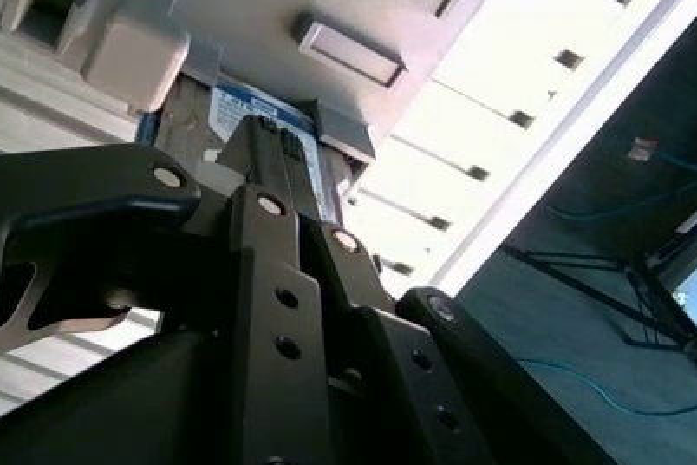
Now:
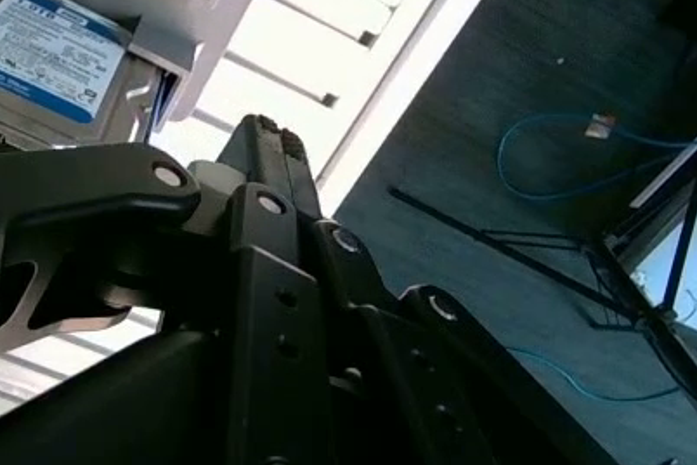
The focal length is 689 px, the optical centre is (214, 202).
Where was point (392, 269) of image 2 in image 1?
hidden
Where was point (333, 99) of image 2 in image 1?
[484, 174]
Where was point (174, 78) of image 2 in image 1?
[358, 165]
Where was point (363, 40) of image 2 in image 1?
[517, 120]
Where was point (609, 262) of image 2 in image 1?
[650, 282]
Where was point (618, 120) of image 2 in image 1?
[659, 143]
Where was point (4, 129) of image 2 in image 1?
hidden
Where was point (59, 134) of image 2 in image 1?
hidden
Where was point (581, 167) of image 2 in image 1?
[622, 189]
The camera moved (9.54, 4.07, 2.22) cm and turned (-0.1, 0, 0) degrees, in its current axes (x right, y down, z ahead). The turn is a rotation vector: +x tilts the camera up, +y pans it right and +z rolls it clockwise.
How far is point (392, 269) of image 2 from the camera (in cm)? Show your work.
Match in image 1: hidden, so can't triangulate
Estimated depth: about 150.3 cm
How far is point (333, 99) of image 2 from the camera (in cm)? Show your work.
Match in image 1: (484, 174)
Lens distortion: small
Without the rotation = (484, 174) rotated by (0.1, 0, 0) degrees = (484, 173)
Parallax in x = 484 - 333 = 151 px
Pixels from centre = 484 - 214 = 270 px
Depth = (focal length * move right - pixels from centre * move ahead) / parallax = (689 * 9.54 - 270 * 2.22) / 151 = (6573.06 - 599.4) / 151 = 5973.66 / 151 = 39.6 cm
